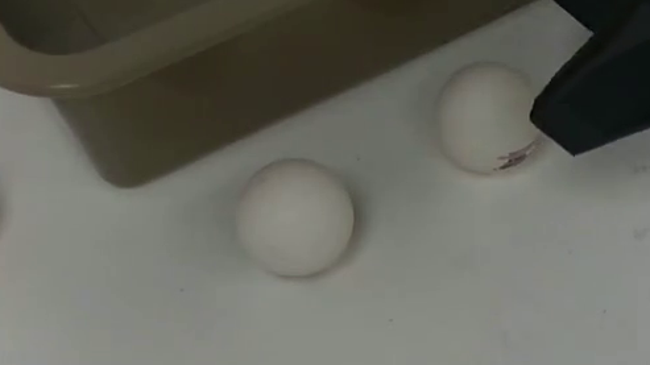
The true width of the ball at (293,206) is 1.5in.
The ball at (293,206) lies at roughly 15.1in from the camera.
